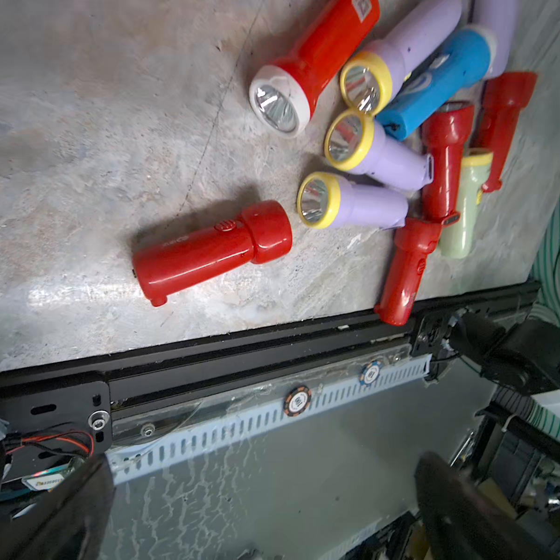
**Question:** Lining up with the bagged flashlight at column 335, row 203 — what's the left/right and up/down move for the gripper? (Unit: cm)
**Answer:** 6.2 right, then 2.6 up

**Question:** gripper axis vs the red flashlight at column 173, row 265: inside 3.8 cm? (yes/no)
**Answer:** no

**Question:** Determine the axial distance between the fingertips and the red flashlight at column 173, row 265. (Unit: cm) Just the number.
**Answer:** 14.2

**Question:** How much more must the gripper move forward for its fingers to be level with the bagged flashlight at column 335, row 203? (Unit: cm) Just the number.
**Answer:** 20.4

